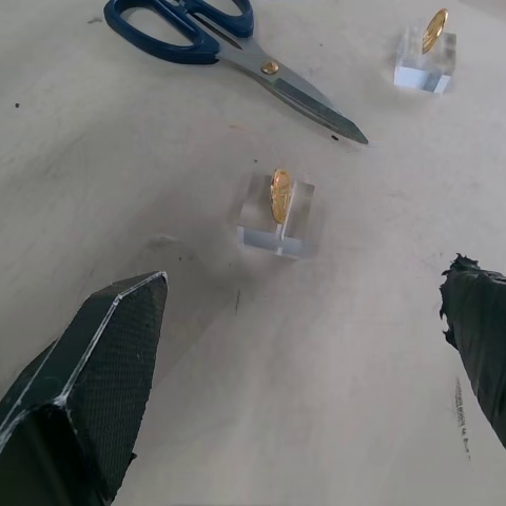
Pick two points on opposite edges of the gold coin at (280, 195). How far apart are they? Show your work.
Actual size ≈ 2.3 cm
Opposite edges: (280, 170), (280, 224)
Apparent size = 224 - 170 = 54 px
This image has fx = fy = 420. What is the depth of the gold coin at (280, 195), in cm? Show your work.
Depth = focal length * actual size / apparent size = 420 * 2.3 / 54 = 17.9 cm
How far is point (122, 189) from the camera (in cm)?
19.3
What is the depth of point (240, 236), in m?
0.182
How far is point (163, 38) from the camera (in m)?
0.242
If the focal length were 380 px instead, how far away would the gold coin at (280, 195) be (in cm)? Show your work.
Depth = focal length * actual size / apparent size = 380 * 2.3 / 54 = 16.2 cm
